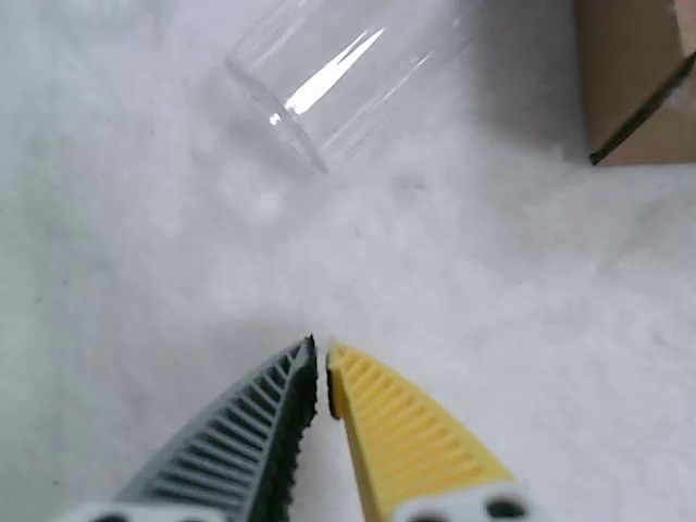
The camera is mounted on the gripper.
depth of the surface at (233,291) (cm) ... 17
depth of the surface at (614,505) (cm) ... 14
depth of the surface at (37,76) (cm) ... 19
depth of the surface at (71,216) (cm) ... 18
depth of the surface at (71,164) (cm) ... 18
depth of the surface at (263,274) (cm) ... 17
the surface at (414,196) z distance from camera (cm) ... 17
